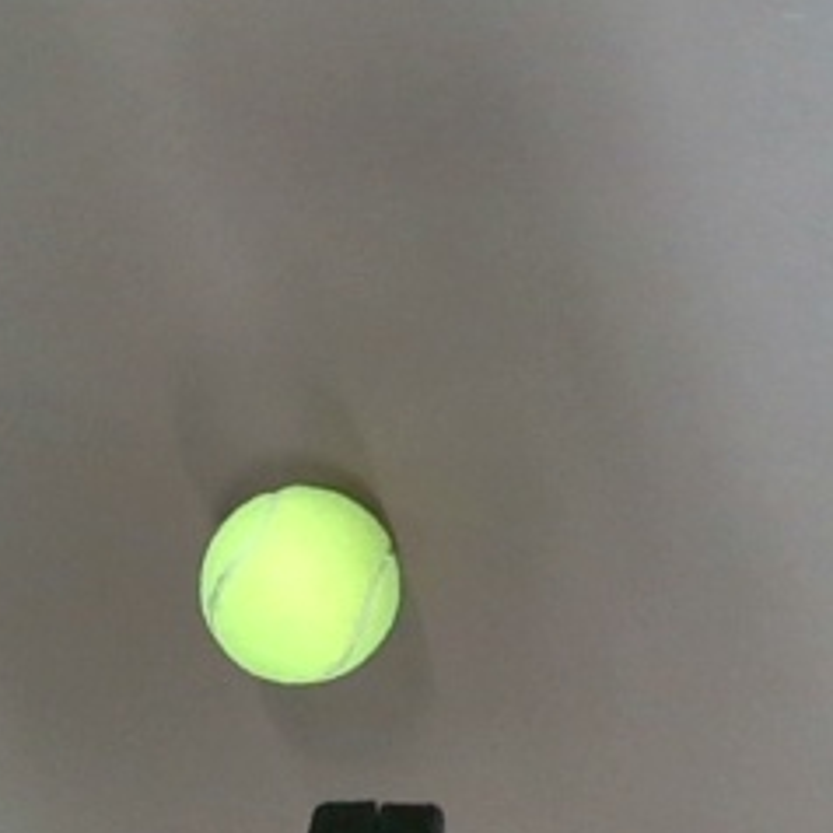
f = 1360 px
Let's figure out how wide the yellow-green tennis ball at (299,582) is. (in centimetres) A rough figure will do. Around 6cm
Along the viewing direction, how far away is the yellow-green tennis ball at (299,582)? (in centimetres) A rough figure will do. Around 40cm
